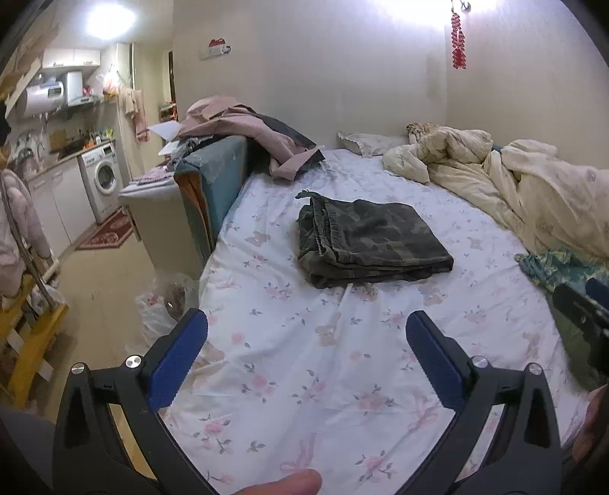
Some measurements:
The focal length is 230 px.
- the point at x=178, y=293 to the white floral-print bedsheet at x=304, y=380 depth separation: 522 mm
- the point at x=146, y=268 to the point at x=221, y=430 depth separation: 1023 mm
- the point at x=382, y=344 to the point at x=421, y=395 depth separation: 78 mm
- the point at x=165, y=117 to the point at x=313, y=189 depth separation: 1699 mm
